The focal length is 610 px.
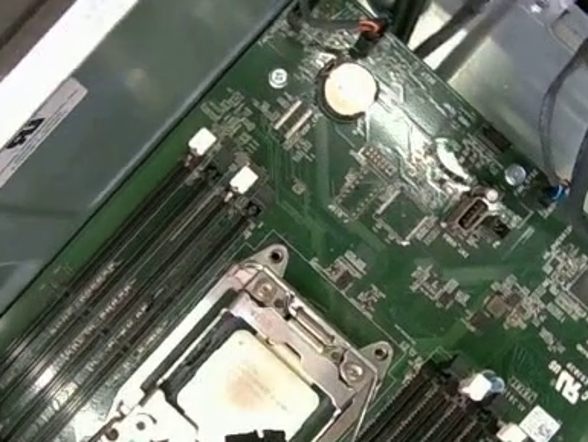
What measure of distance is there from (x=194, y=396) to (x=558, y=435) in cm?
14.4

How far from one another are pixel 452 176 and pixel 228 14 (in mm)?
113

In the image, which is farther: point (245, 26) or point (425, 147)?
point (425, 147)

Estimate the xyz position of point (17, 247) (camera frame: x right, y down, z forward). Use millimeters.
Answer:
(-84, 8, 177)

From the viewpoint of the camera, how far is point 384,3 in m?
0.26

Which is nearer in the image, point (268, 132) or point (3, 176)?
point (3, 176)

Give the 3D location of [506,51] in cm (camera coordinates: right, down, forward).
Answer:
(8.8, -7.1, 26.5)

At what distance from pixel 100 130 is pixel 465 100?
15.1cm

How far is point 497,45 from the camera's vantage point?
26.5cm

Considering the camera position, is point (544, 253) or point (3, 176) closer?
point (3, 176)

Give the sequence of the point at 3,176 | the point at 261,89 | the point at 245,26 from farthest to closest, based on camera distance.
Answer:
the point at 261,89
the point at 245,26
the point at 3,176

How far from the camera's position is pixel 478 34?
265 mm

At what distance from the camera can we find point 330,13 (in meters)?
0.24

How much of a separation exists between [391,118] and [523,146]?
60mm

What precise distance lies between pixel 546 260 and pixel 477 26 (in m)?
0.10

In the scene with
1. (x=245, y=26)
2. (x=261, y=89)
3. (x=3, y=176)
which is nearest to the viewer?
(x=3, y=176)

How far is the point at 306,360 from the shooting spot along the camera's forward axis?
0.23 meters

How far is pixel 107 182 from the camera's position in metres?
0.21

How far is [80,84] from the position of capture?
0.403 feet

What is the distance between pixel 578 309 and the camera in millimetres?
253

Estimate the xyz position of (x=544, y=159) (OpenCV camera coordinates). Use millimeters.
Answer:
(98, -24, 252)

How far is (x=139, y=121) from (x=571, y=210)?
15.7 centimetres

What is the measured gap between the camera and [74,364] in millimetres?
225
